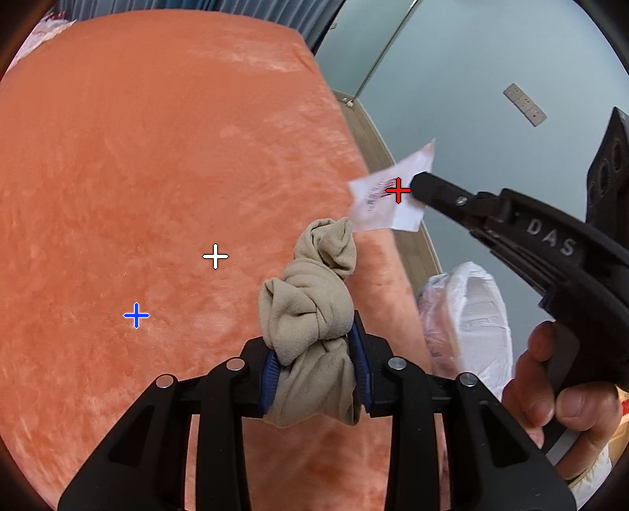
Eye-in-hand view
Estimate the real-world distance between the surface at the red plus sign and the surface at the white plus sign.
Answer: 16.2 cm
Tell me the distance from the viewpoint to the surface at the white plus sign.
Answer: 20.6 cm
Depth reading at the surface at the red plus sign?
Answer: 15.2 cm
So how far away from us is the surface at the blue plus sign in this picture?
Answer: 15.1 cm
